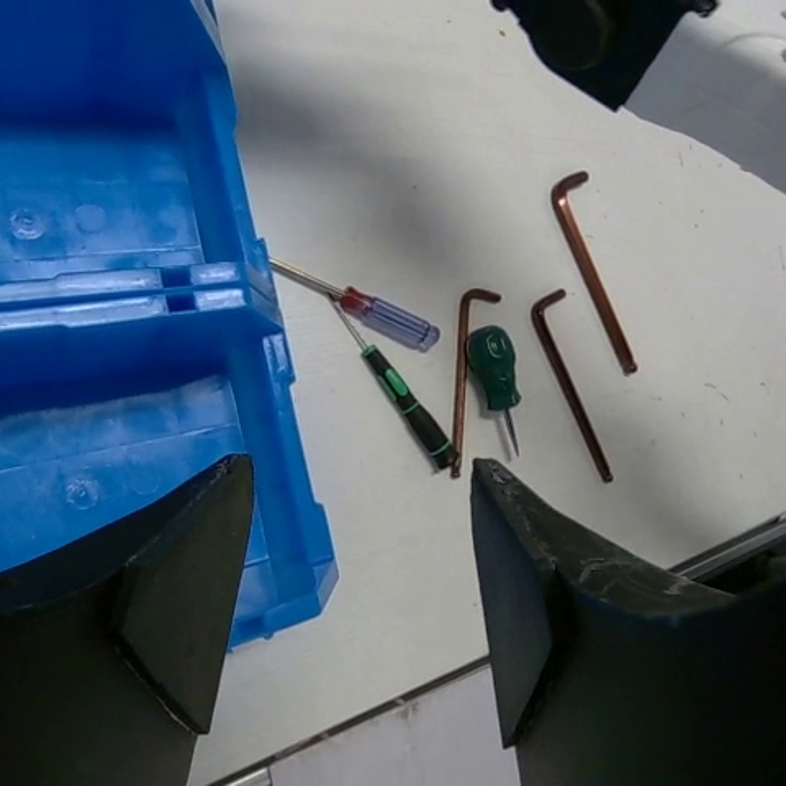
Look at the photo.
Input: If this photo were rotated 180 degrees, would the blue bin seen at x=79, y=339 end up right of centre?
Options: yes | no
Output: yes
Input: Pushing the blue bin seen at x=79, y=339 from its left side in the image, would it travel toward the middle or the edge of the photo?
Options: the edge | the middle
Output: the middle
